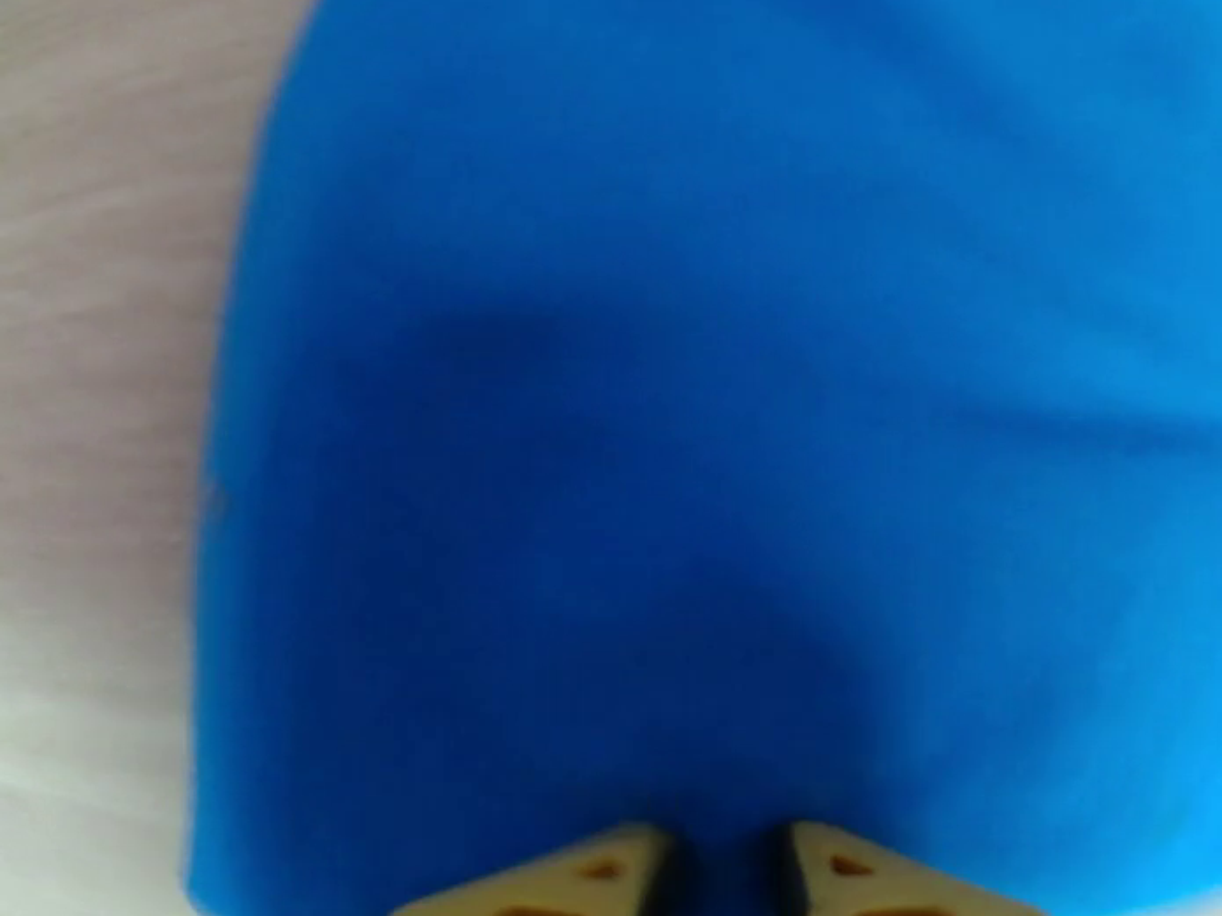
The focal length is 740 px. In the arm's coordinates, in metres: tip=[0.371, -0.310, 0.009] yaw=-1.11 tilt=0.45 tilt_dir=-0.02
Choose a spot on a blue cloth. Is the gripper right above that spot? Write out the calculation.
Blue cloth: at (802, 378)
Going straight down, the gripper lands at: (730, 851)
Error right in the picture ≈ 0.008 m
Error up in the picture ≈ 0.062 m
Picture right, in the arm's axes = (cos(yaw), sin(yaw)) = (cos(-1.11), sin(-1.11)) = (0.445, -0.896)
Picture up, in the arm's axes = (-sin(yaw), cos(yaw)) = (0.896, 0.445)
Move = error right × picture right + error up × picture up = 0.008 × (0.445, -0.896) + 0.062 × (0.896, 0.445) = (0.059, 0.020) m
Target = tip + move = (0.371, -0.310) + (0.059, 0.020) = (0.430, -0.290) m
Distance to move = √(0.059² + 0.020²) = 0.062 m
Lined up (within 0.02 m)? 0.062 ≥ 0.02, so no
